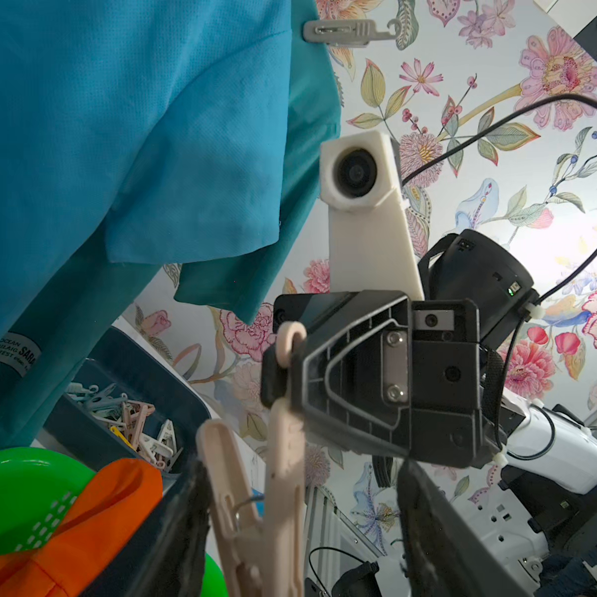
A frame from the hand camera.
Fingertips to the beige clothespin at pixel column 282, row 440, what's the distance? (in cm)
~2 centimetres.
